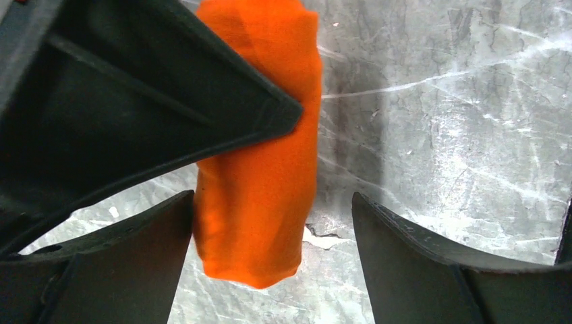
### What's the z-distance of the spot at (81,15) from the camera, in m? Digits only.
0.065

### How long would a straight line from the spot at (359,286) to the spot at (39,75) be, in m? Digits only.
0.172

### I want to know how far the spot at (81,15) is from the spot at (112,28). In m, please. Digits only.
0.006

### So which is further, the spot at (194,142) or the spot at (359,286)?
spot at (359,286)

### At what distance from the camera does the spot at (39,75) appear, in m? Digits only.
0.065

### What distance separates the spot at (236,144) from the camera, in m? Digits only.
0.106

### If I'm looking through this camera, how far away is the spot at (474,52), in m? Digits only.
0.125

